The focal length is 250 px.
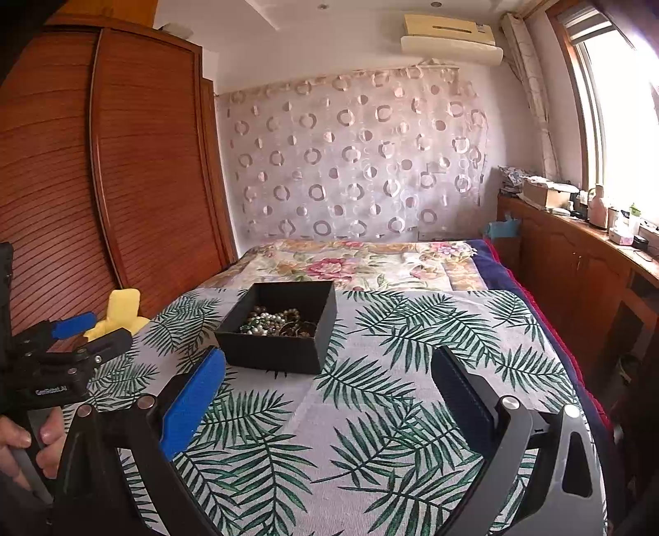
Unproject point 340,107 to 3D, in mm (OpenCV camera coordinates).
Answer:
(101, -1413, 1757)

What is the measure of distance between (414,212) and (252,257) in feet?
4.568

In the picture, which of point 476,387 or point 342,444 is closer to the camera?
point 476,387

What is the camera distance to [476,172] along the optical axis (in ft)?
5.675

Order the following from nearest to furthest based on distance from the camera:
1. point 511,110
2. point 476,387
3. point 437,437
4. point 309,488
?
point 476,387 → point 309,488 → point 437,437 → point 511,110

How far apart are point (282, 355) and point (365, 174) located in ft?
6.501

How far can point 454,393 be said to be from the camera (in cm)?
8.0

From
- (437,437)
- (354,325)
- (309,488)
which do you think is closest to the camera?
(309,488)

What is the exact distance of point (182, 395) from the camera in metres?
0.070

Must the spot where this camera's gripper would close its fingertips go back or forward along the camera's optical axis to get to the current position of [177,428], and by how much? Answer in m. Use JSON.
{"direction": "back", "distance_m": 0.067}

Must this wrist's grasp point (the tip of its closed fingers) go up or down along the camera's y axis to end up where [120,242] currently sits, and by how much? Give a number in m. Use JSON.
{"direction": "up", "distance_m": 0.175}

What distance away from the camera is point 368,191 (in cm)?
203.5

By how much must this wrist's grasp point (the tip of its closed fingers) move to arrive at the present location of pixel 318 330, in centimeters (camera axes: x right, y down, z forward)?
(-1.2, 2.0, 14.3)

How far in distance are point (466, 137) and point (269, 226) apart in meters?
1.944

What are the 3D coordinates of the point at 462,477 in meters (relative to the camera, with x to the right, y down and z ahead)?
(0.110, 0.164, 0.138)

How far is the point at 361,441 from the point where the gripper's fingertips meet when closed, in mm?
132

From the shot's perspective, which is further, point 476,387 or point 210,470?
point 210,470

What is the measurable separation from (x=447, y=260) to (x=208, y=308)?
1.131m

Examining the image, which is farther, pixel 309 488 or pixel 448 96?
pixel 448 96

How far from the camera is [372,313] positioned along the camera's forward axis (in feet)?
1.232

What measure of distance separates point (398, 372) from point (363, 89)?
2168mm

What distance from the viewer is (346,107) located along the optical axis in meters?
1.750

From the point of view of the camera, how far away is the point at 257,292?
0.387 metres

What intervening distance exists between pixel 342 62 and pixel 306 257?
5.691 feet

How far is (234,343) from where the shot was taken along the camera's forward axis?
0.279 metres

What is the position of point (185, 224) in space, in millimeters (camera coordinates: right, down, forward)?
(-724, -275, 1124)

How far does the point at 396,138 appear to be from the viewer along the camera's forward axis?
1788mm
